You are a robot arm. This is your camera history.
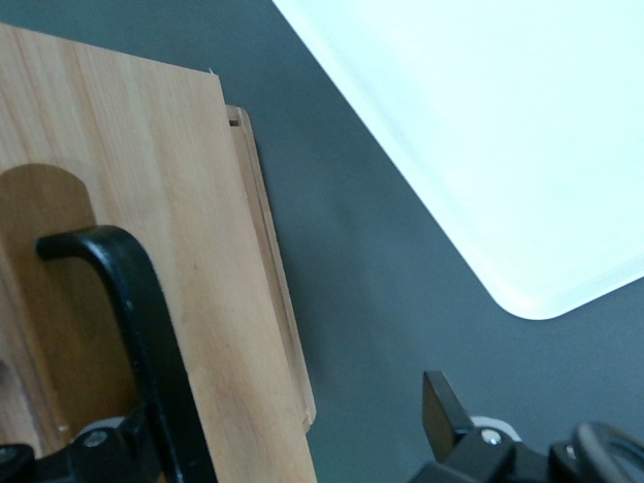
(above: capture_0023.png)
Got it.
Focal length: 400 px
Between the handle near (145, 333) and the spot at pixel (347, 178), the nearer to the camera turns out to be the handle near (145, 333).
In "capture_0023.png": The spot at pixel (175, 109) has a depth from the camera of 0.19m.
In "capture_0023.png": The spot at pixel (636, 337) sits 0.29m from the camera.
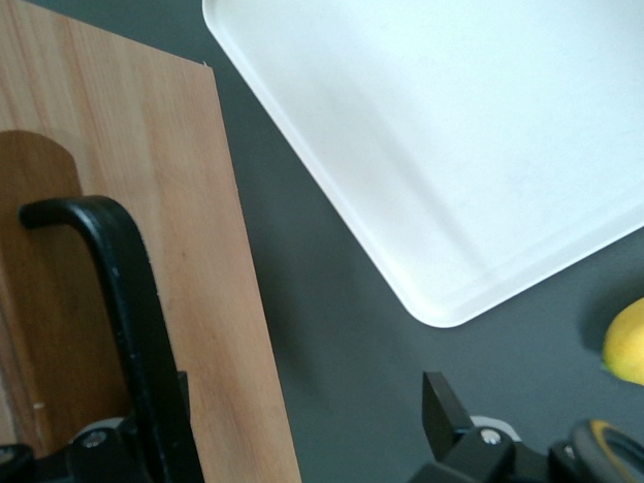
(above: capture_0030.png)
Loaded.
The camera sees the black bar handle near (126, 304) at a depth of 0.10m.
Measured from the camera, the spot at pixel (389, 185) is 0.34m away.
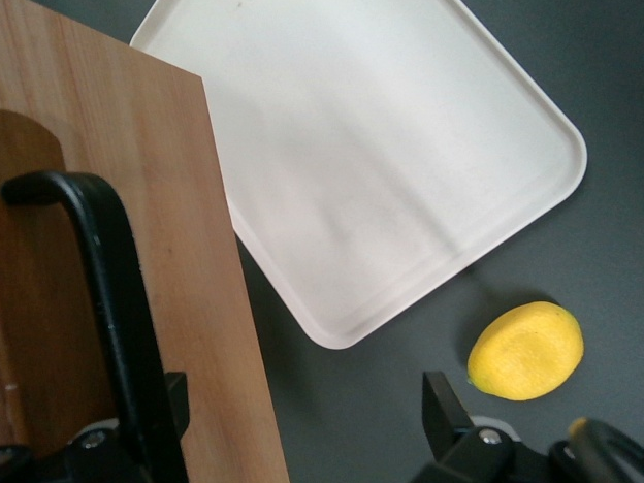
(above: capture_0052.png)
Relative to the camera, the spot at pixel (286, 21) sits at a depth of 0.35m.
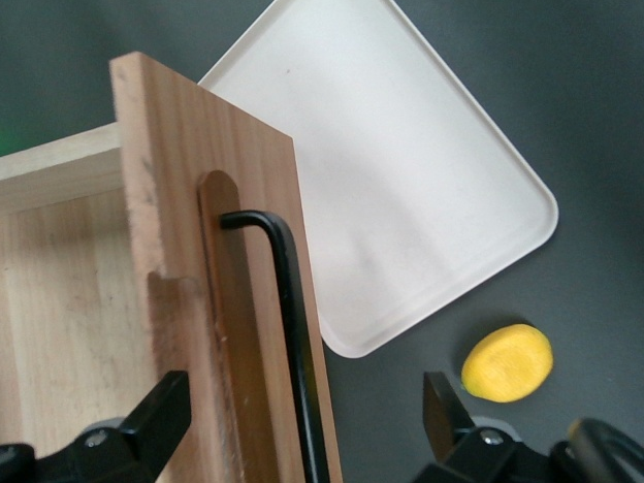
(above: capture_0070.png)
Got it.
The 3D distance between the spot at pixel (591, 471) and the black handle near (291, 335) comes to 0.11m.
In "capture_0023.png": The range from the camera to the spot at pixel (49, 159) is 0.13m.
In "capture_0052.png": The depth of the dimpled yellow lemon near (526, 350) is 0.27m.
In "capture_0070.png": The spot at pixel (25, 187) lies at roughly 0.26m from the camera.
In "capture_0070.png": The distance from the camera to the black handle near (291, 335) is 0.17m.
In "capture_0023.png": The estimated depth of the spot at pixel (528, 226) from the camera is 0.30m.
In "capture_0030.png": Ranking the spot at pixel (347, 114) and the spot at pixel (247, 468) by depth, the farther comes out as the spot at pixel (347, 114).
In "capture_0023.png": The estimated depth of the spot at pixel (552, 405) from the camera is 0.33m.
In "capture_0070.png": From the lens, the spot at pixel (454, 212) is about 0.39m away.
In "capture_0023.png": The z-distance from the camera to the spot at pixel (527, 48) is 0.28m.
